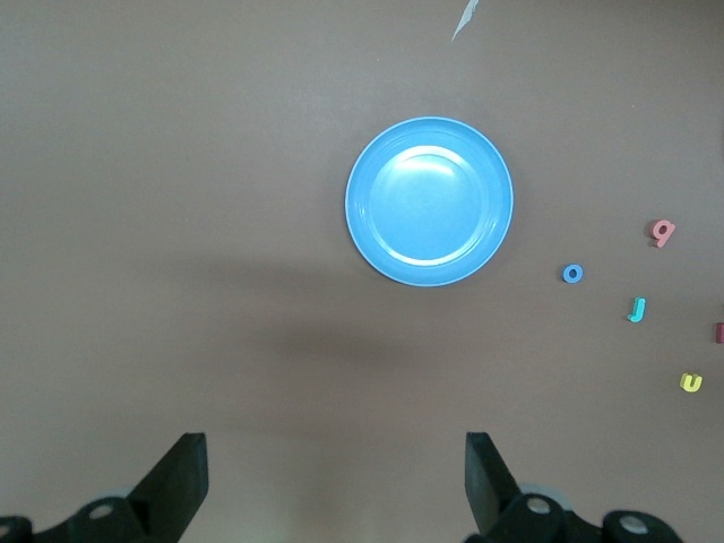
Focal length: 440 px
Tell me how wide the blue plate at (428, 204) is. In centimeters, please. ~19.8 centimeters
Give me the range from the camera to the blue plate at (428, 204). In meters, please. ~0.530 meters
